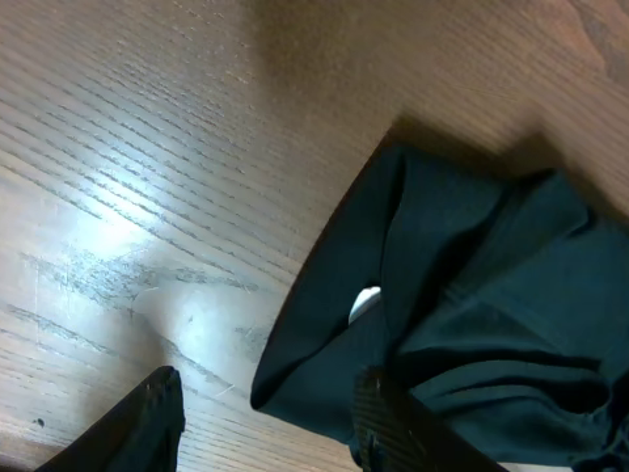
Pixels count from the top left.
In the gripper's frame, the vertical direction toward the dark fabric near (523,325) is down.
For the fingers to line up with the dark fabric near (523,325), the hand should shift 6in to the right.
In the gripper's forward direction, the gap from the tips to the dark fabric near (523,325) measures 5in.
